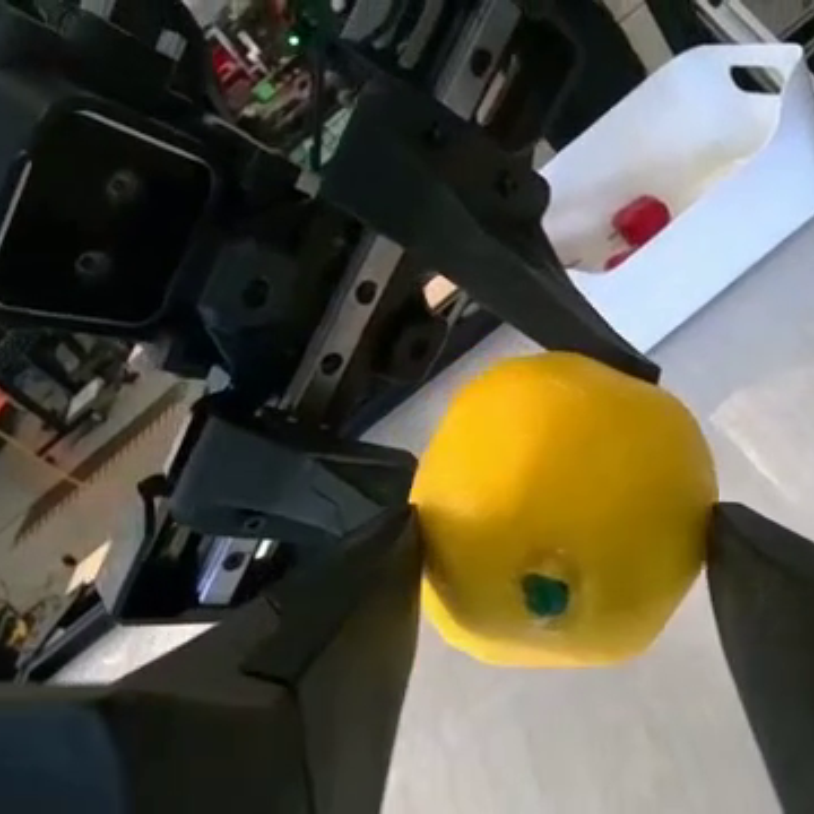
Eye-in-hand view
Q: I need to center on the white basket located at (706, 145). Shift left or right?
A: That's right.
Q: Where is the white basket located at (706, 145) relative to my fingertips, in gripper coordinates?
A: Go 12.1 cm to the right, 5.7 cm up and 42.1 cm forward.
